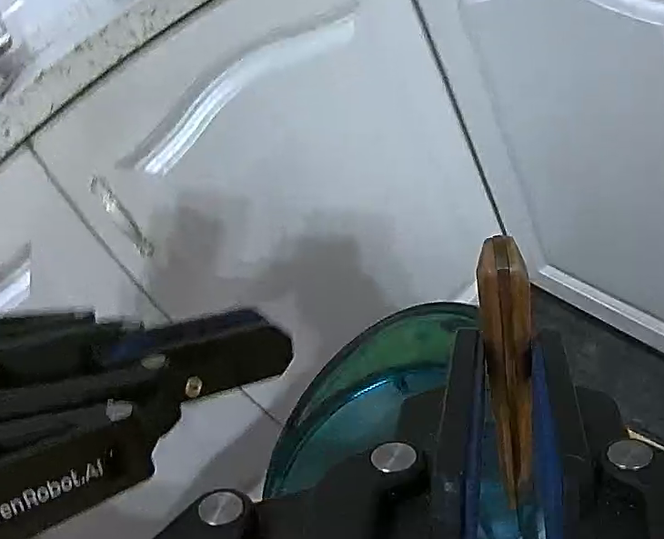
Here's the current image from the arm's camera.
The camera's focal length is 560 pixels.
Which is closer: the spot at pixel (226, 205), the spot at pixel (227, 437)? The spot at pixel (226, 205)
So how far away from us is the spot at pixel (145, 4) in this picture (cm)? Roughly is fine. 47 cm
the depth at the spot at pixel (297, 174) (cm)? Roughly is fine. 66 cm
Compare the spot at pixel (262, 234) with the spot at pixel (460, 167): which one is closer to the camera? The spot at pixel (262, 234)
